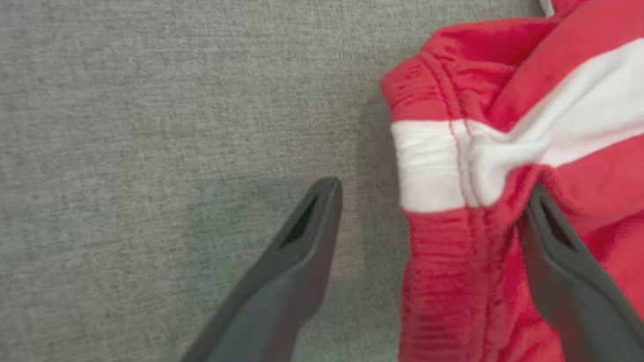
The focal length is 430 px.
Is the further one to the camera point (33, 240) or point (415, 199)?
point (33, 240)

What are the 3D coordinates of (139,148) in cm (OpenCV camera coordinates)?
(-5.2, -0.9, 13.7)

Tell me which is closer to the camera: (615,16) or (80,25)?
(615,16)

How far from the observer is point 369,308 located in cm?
15.1

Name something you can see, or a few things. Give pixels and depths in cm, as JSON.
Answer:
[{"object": "gathered waistband", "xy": [451, 167], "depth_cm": 9.4}]

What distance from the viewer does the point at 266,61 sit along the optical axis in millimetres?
145

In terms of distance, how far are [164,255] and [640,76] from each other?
15.3 cm

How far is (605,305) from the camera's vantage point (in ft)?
0.21

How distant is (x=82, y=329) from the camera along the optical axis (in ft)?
0.44

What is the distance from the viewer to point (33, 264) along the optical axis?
0.434 ft

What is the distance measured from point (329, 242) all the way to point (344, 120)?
6.5 centimetres

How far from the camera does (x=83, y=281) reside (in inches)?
5.29

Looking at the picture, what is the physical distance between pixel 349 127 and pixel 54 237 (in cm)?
8.9

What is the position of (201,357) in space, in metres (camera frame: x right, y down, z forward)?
(-0.017, 0.025, 0.067)

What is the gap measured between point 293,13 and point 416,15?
4.5cm

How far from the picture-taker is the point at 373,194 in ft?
0.50

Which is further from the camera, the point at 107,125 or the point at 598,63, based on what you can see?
the point at 107,125

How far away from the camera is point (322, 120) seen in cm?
14.8
